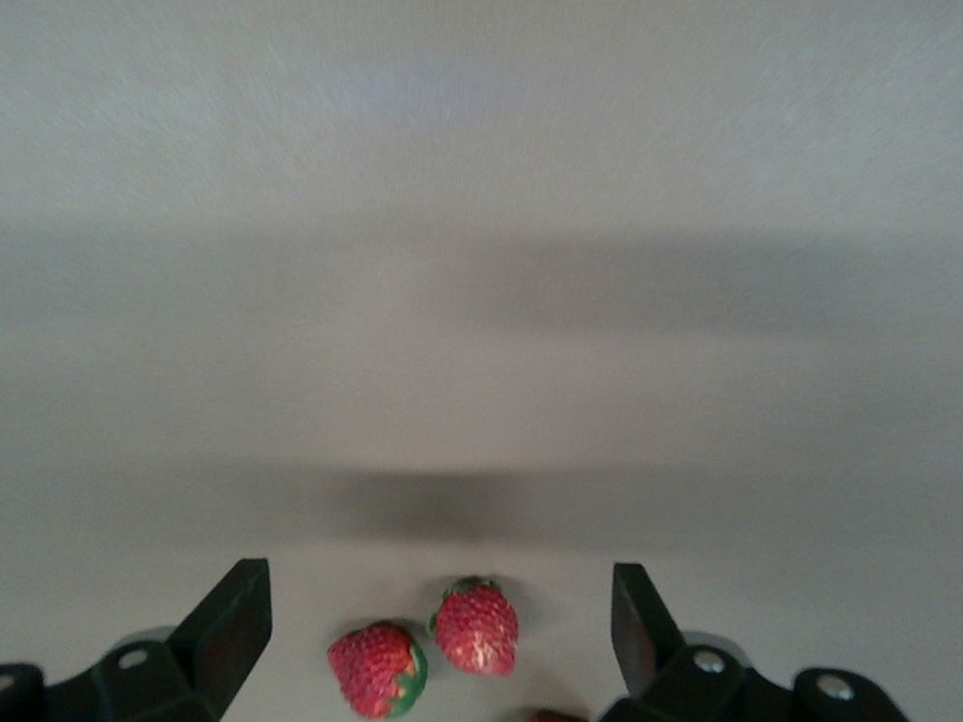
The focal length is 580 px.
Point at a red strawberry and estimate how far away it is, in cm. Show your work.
Position in the image: (379, 665)
Endpoints: (340, 688), (422, 654)
Apparent span = √((422 − 340)² + (688 − 654)²) = 89 px
Physical span ≈ 3.2 cm
Distance from the camera = focal length × physical span / apparent span = 580 × 3.2 / 89 = 20.9 cm
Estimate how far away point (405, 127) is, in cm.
17.6
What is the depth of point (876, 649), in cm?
23.5
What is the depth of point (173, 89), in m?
0.17
